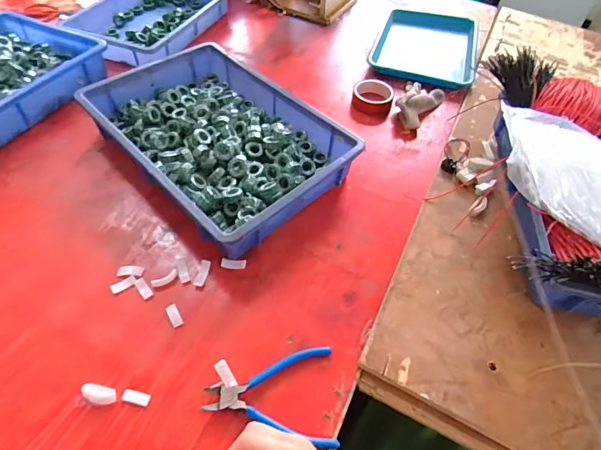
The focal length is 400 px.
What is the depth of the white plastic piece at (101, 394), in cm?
43.7
